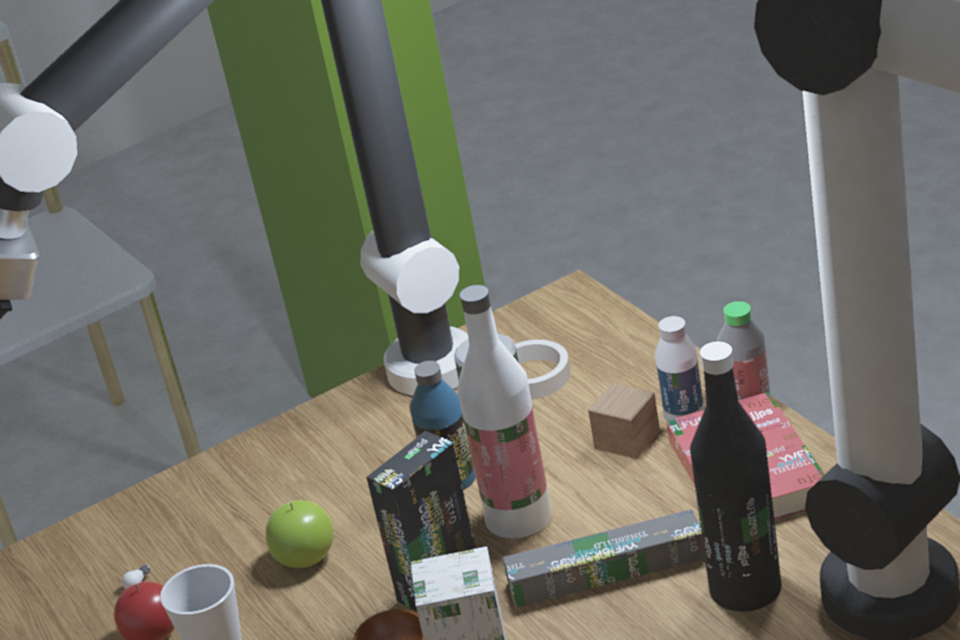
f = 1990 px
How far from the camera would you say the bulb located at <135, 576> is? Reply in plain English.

224 cm from the camera.

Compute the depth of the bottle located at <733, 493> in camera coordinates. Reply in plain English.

Maybe 196 cm.

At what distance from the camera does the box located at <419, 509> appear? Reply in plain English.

207 cm, roughly.

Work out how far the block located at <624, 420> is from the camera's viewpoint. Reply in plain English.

The block located at <624, 420> sits about 227 cm away.

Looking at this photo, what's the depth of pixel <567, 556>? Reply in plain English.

It's 211 cm away.

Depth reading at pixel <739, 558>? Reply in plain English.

Close to 201 cm.

